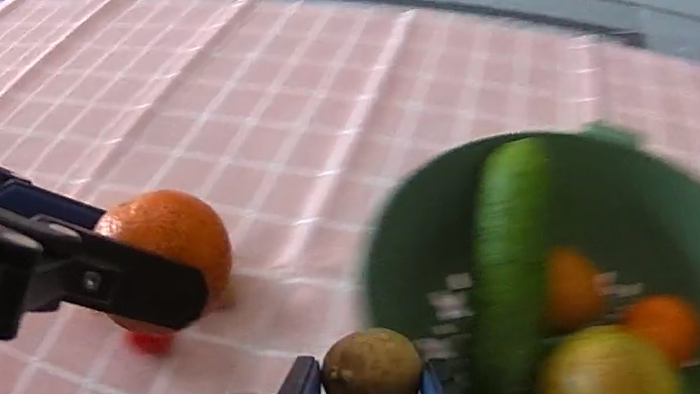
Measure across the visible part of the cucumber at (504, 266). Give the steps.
Actual span ≈ 3.2 cm
Opposite edges: (473, 266), (545, 267)
Span in pixels = √((545 − 473)² + (267 − 266)²) = 72 px
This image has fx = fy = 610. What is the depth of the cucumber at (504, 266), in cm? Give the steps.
Distance = focal length × actual span ÷ span in pixels = 610 × 3.2 ÷ 72 = 27.1 cm
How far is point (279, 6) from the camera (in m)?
0.58
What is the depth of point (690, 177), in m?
0.27
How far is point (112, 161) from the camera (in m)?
0.41
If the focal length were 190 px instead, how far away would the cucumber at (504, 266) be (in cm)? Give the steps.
Distance = focal length × actual span ÷ span in pixels = 190 × 3.2 ÷ 72 = 8.4 cm
